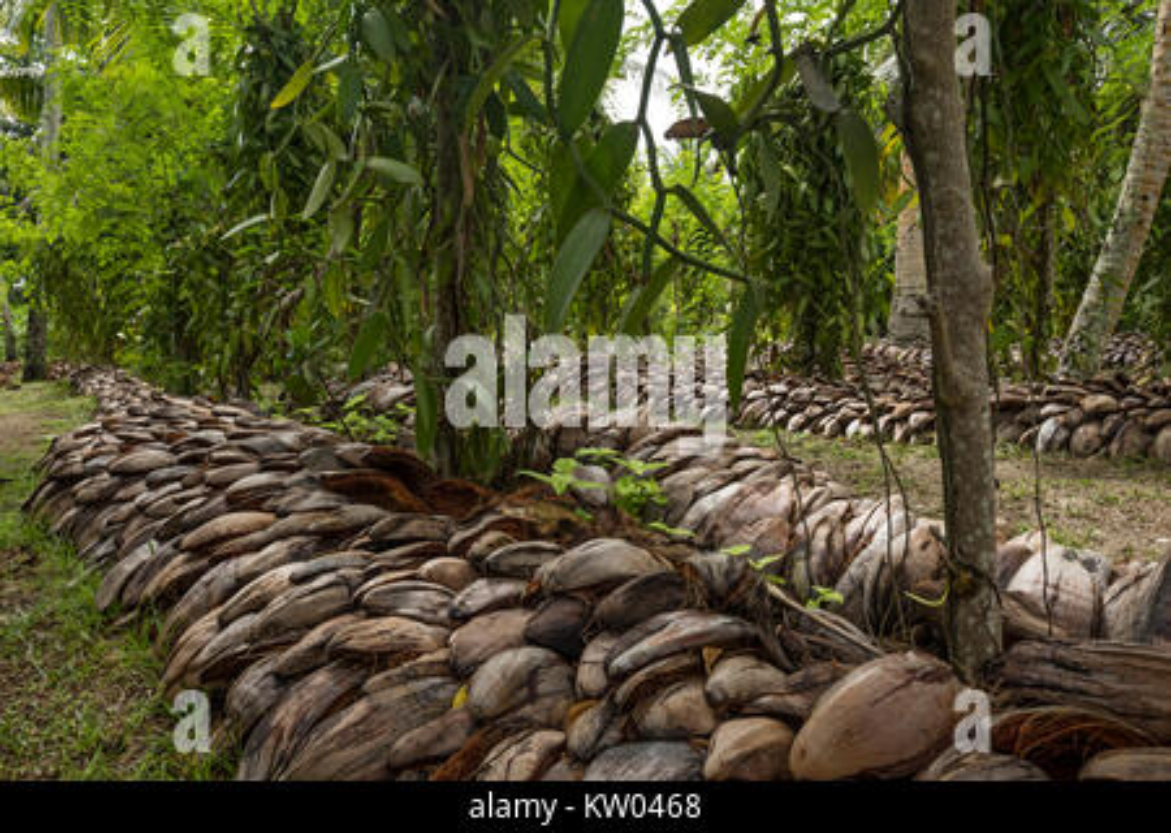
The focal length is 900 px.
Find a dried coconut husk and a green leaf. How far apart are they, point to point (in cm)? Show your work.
Dried coconut husk: at (1063, 737), depth ≈ 116.8 cm
Green leaf: at (740, 342), depth ≈ 108.2 cm
Difference in the image plane ≈ 66.3 cm
Depth difference = 116.8 − 108.2 = 8.6 cm
Total distance = √(difference in the image plane² + depth difference²) = √(66.3² + 8.6²) = 66.9 cm
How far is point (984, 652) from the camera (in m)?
1.31
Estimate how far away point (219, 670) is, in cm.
160.7
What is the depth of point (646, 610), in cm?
148.7
